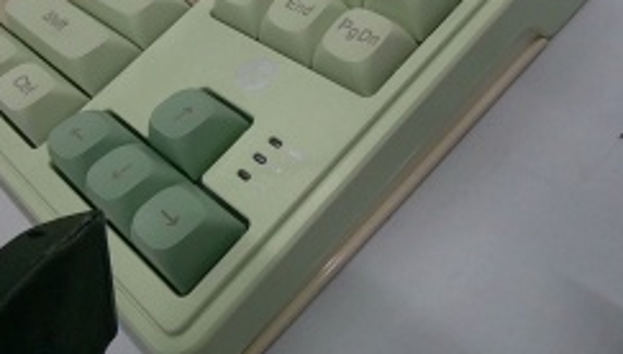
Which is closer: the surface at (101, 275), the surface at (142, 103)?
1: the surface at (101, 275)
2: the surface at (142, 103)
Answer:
1
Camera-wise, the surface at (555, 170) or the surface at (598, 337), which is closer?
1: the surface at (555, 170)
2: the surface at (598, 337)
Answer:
2
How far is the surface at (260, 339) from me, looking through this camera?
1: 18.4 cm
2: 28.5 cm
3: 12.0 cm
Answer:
3
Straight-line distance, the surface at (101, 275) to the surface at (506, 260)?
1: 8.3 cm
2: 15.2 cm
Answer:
1
